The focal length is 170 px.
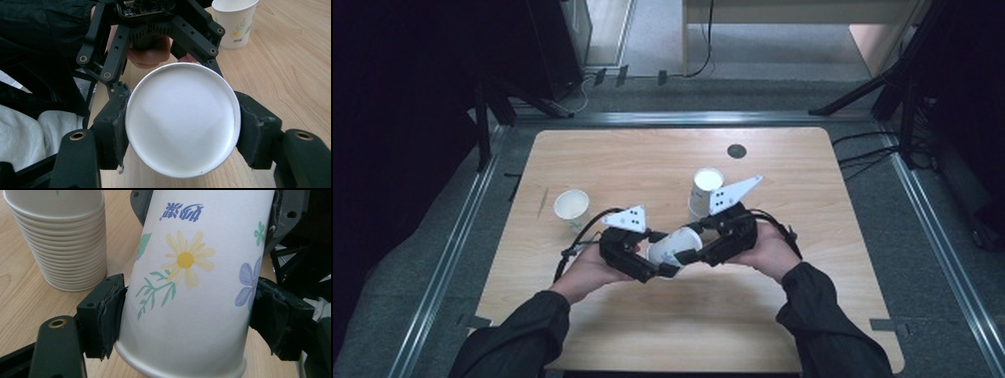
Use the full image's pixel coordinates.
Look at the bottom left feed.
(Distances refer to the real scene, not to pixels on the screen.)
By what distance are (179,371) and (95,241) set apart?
0.475 feet

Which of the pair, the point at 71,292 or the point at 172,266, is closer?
the point at 172,266

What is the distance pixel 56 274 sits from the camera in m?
0.176

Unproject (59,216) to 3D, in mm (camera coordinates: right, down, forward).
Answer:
(-77, -50, 127)

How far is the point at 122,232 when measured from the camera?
0.279m

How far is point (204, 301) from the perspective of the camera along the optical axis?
0.059 metres

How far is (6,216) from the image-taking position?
0.804 feet

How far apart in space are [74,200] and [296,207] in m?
0.136

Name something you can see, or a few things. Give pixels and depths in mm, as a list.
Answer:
- cup (189, 286): 59 mm

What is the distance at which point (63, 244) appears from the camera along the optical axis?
0.478ft

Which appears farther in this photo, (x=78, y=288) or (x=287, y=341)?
(x=78, y=288)

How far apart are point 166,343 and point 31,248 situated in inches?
6.58

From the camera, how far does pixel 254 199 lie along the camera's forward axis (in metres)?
0.060

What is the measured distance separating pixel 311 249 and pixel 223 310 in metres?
0.404

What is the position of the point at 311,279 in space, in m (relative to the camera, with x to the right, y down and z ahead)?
(0.307, -0.011, 0.359)

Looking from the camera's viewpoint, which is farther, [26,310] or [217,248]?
[26,310]

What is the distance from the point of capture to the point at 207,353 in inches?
2.40

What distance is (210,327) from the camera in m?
0.060
